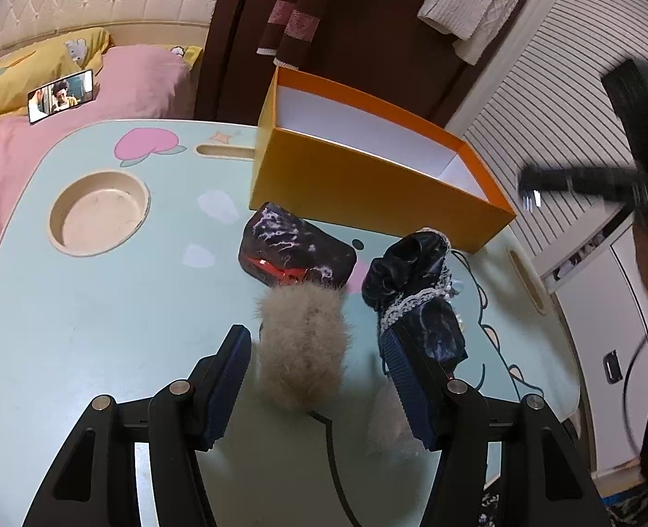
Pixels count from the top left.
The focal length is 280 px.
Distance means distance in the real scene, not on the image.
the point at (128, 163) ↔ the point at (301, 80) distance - 17.0 cm
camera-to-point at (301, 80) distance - 22.3 cm
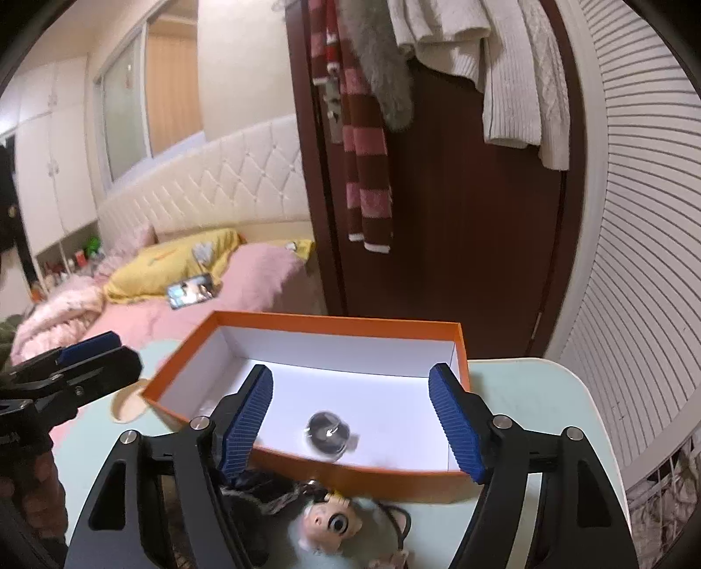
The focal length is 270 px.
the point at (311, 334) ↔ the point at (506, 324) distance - 76.0 cm
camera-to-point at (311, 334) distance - 24.3 cm
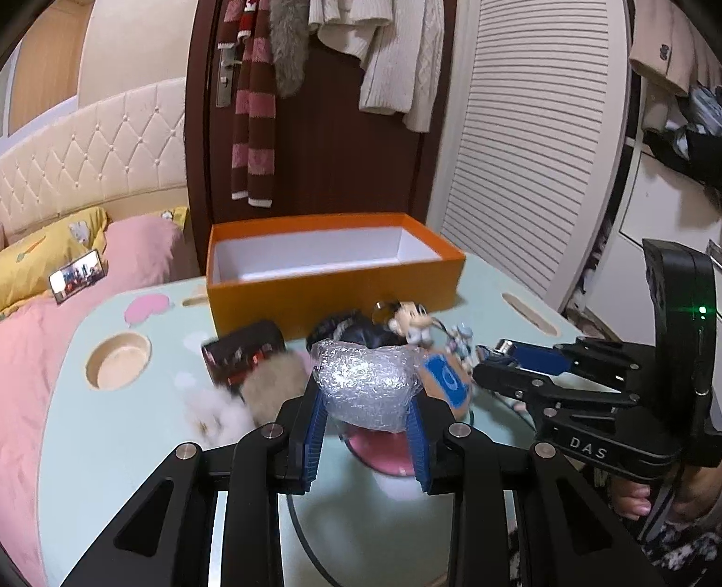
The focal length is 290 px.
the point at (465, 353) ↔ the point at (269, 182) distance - 66.6 cm
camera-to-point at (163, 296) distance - 27.7 cm
